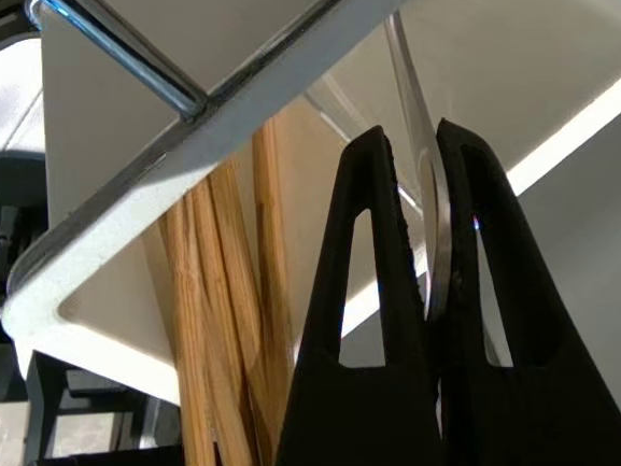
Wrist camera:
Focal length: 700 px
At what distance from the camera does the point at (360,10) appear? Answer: approx. 13.1 cm
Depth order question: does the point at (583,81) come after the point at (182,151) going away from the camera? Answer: yes
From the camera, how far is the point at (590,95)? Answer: approx. 17.1 cm
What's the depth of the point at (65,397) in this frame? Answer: approx. 67.4 cm
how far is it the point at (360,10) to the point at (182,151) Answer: approx. 4.4 cm
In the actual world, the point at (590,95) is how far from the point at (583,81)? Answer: approx. 0.5 cm
